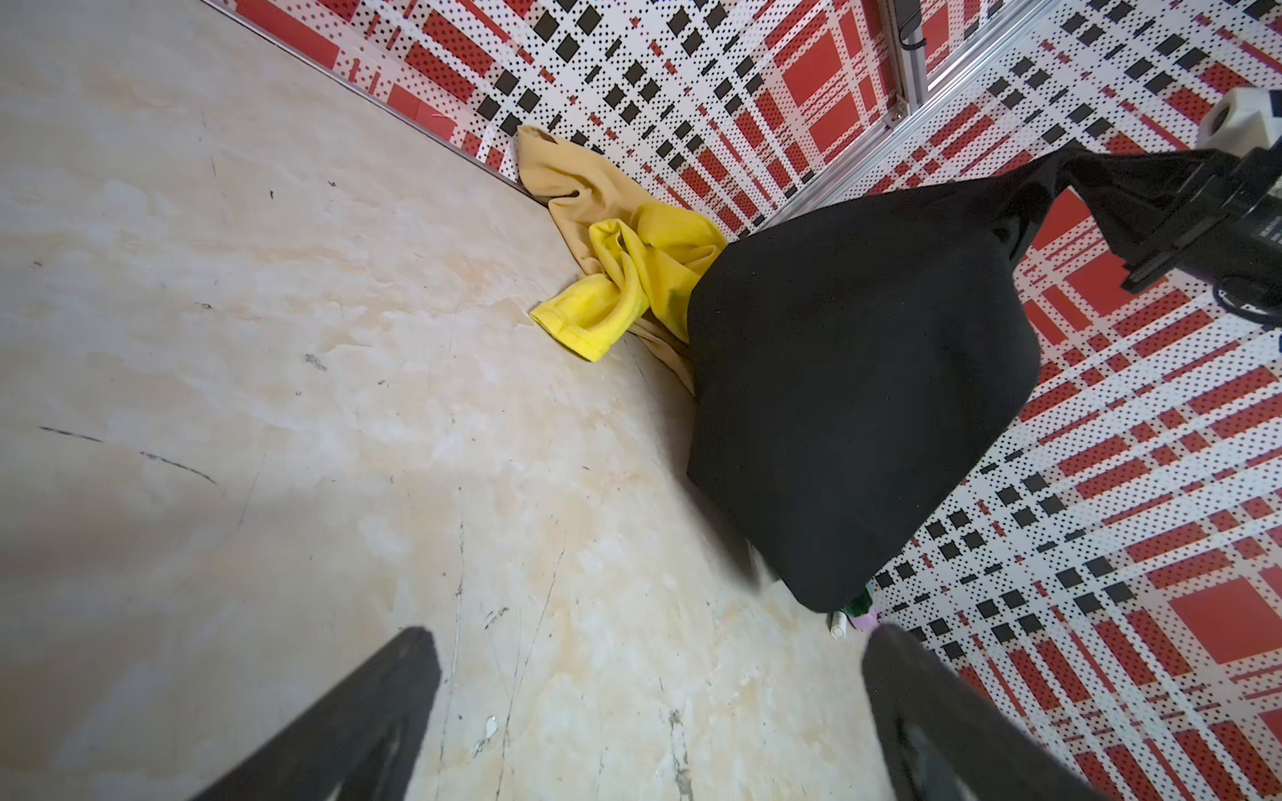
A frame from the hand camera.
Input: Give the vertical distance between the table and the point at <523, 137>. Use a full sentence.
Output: The point at <523, 137> is 3.1 cm above the table.
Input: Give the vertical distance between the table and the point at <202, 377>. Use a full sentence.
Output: Measured up from the table, the point at <202, 377> is at 0.0 cm.
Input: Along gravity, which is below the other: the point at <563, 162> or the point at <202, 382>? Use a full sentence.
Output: Of the point at <563, 162> and the point at <202, 382>, the point at <202, 382> is lower.
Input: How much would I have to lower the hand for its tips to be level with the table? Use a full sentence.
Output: The tool tip's height over the table is 14.3 cm.
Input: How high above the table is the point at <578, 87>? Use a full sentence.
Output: Measured up from the table, the point at <578, 87> is at 11.0 cm.
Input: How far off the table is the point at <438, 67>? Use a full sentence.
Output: Relative to the table, the height of the point at <438, 67> is 3.4 cm.
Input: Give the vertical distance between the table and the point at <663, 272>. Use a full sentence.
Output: The point at <663, 272> is 7.3 cm above the table.
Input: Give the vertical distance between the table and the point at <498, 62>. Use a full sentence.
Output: The point at <498, 62> is 7.4 cm above the table.
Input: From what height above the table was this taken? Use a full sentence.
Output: The camera is 21.2 cm above the table.
